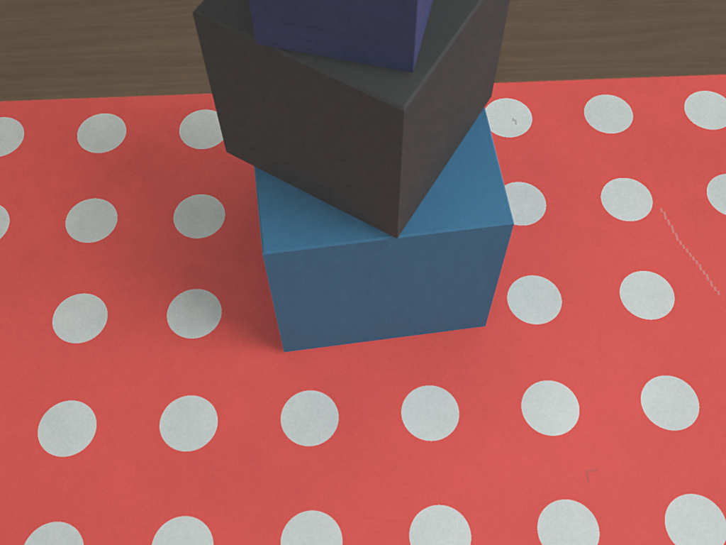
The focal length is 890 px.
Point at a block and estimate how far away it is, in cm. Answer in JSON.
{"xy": [352, 108], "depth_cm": 16.1}
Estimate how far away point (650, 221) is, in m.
0.26
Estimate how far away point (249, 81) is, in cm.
17.3
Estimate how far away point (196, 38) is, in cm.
130.7
